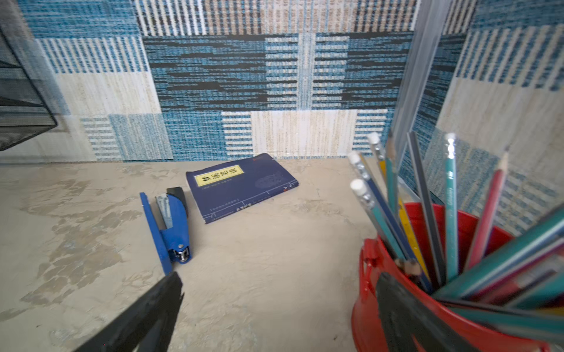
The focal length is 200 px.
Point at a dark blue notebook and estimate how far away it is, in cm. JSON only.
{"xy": [230, 186], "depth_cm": 37.4}
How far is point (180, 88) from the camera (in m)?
0.447
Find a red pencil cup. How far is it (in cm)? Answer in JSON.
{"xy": [431, 326], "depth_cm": 6.4}
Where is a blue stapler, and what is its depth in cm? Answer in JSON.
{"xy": [171, 240], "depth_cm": 24.9}
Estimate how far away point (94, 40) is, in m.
0.404
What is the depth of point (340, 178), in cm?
42.1
